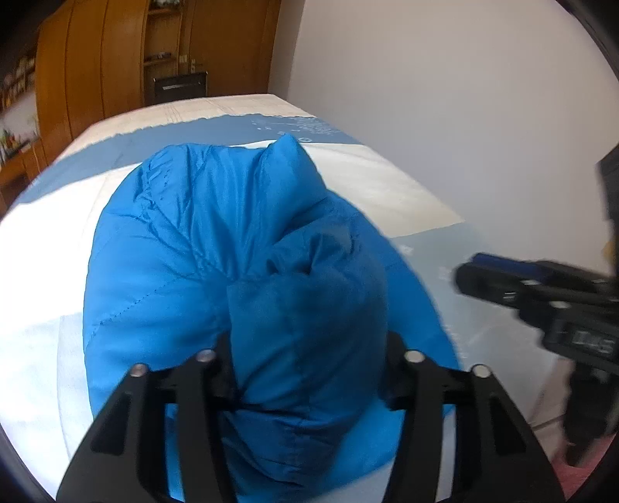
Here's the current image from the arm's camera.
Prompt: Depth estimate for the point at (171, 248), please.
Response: 0.131 m

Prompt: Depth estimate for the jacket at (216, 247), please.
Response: 0.134 m

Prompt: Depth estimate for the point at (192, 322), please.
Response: 0.116 m

